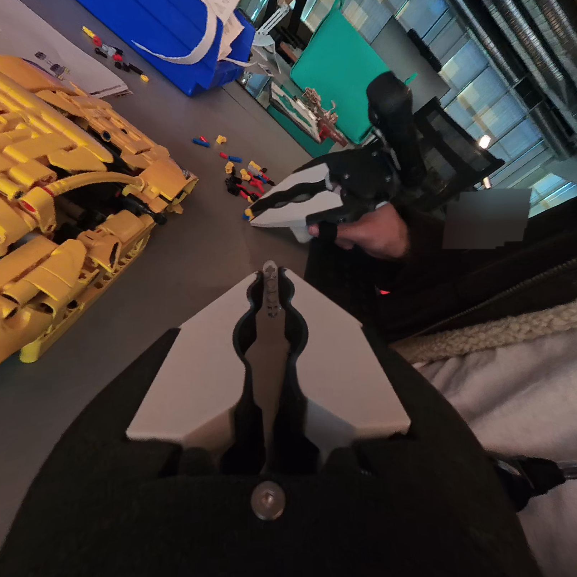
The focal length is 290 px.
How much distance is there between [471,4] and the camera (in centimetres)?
469.8

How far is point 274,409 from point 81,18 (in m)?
0.51

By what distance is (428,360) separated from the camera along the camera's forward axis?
1.055 ft

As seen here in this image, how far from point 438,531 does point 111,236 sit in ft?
0.55

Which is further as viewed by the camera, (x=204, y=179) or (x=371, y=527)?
(x=204, y=179)

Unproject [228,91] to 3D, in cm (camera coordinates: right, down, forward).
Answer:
(-11.8, -37.6, 56.4)

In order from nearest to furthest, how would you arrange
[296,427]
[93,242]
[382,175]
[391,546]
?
[391,546] → [93,242] → [296,427] → [382,175]

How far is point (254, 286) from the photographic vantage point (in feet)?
0.39

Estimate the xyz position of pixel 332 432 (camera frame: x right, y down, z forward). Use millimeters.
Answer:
(10, 34, 66)

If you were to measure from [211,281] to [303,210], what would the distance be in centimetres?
13.2

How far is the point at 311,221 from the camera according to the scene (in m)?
0.31

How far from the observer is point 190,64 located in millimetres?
398

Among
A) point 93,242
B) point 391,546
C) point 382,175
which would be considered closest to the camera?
point 391,546

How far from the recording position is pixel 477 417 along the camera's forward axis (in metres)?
0.25

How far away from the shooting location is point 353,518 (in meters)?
0.05

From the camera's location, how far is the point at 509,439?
0.22 m

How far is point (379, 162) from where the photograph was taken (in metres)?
0.32

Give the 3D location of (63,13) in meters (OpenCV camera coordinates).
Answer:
(-0.261, -0.316, 0.333)

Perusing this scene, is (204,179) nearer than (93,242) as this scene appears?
No

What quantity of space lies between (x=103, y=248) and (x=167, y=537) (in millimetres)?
134

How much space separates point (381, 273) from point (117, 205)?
34.2 centimetres

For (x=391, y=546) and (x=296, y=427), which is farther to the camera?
(x=296, y=427)

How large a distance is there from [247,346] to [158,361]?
0.03m
